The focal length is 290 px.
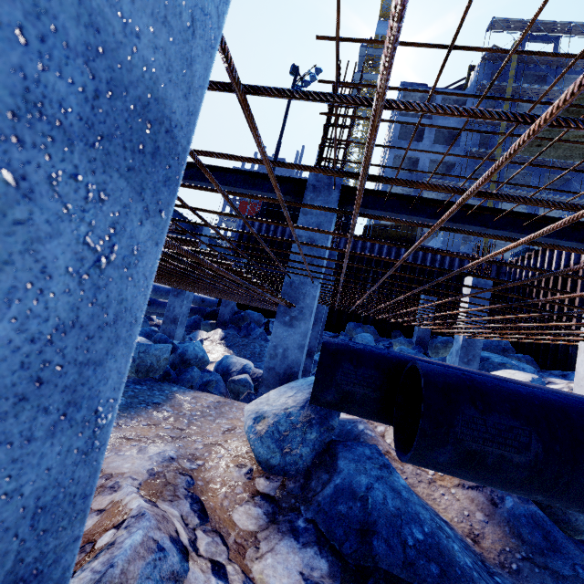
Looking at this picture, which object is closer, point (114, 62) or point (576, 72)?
point (114, 62)

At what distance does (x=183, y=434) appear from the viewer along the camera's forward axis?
3.46 m

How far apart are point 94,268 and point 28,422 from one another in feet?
0.72

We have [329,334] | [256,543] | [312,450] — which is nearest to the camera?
[256,543]

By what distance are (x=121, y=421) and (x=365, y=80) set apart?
59.0 meters

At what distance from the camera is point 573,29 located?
106 ft

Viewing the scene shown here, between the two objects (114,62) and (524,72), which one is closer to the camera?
(114,62)

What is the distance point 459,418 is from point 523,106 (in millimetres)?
46961

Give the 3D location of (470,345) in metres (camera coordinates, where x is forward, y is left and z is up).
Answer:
(9.13, -5.58, -1.67)

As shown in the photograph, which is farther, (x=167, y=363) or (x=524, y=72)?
(x=524, y=72)

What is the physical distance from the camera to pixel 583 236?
4766 mm

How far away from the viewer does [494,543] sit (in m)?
2.75

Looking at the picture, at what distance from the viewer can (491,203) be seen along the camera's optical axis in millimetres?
29625

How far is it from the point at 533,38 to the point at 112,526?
53020 millimetres

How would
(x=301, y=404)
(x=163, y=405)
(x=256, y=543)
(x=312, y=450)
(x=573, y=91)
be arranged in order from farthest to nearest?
1. (x=163, y=405)
2. (x=301, y=404)
3. (x=312, y=450)
4. (x=256, y=543)
5. (x=573, y=91)

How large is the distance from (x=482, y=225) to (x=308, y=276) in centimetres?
314

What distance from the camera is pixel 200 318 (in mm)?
16906

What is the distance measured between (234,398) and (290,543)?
15.3ft

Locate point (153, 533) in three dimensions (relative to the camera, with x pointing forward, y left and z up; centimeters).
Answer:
(169, 80, -140)

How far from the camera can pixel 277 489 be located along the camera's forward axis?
2713mm

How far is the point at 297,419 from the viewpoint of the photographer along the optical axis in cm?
306

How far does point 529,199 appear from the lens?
1271 millimetres

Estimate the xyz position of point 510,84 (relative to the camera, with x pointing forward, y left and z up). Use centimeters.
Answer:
(3103, -2322, 2206)
